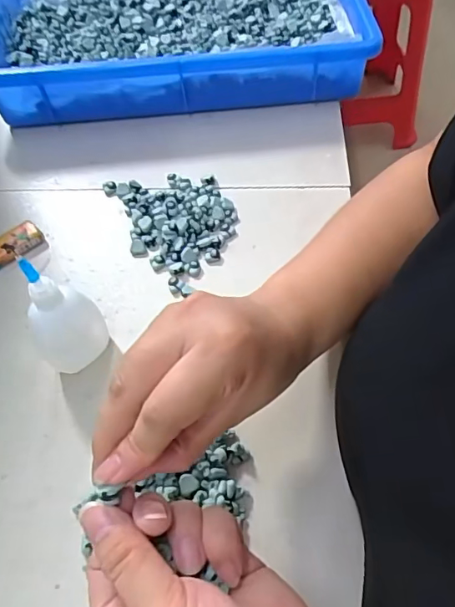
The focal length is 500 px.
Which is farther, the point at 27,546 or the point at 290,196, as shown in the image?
the point at 290,196

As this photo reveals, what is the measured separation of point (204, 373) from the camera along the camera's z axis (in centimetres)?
20.2

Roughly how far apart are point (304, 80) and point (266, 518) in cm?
38.9

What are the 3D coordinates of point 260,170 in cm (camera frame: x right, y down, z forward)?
(3.0, -12.0, 45.9)

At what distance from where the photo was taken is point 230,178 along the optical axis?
453 mm

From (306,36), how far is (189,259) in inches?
12.06

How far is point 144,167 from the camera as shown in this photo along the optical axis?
1.532 ft

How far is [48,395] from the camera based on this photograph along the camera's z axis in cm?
34.4

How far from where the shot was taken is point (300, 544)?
282mm

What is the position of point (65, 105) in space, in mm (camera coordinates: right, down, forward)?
(-147, -181, 487)

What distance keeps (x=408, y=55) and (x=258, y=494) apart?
1535 millimetres

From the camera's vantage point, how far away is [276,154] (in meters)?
0.47

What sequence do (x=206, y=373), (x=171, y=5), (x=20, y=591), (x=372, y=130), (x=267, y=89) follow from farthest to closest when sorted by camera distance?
(x=372, y=130) → (x=171, y=5) → (x=267, y=89) → (x=20, y=591) → (x=206, y=373)

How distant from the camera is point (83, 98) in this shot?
1.581 feet

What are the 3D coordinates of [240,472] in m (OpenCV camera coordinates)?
(0.008, 0.105, 0.308)

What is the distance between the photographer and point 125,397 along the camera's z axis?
0.21 m

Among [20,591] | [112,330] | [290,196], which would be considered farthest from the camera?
[290,196]

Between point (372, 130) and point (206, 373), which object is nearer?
point (206, 373)

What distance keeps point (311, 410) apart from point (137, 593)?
15.6cm

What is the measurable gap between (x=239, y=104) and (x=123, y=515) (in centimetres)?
40.8

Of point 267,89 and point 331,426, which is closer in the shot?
point 331,426

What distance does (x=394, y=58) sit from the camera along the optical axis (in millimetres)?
1715
